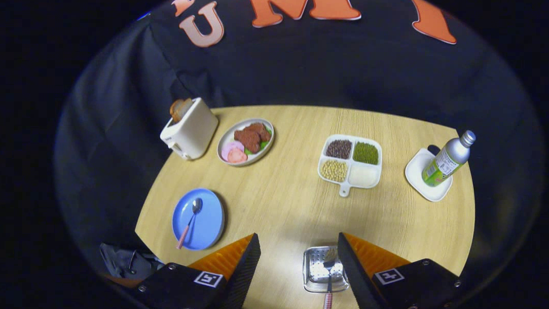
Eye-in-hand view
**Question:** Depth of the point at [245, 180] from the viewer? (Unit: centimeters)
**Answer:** 46.4 centimeters

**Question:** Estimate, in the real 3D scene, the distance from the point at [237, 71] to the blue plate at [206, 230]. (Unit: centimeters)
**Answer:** 70.2 centimeters

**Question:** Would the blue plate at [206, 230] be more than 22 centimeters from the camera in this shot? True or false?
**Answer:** True

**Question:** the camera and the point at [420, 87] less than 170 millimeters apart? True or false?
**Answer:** False

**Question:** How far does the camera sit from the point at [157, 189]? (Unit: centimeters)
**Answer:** 59.0 centimeters

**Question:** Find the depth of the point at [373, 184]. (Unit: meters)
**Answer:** 0.325 meters

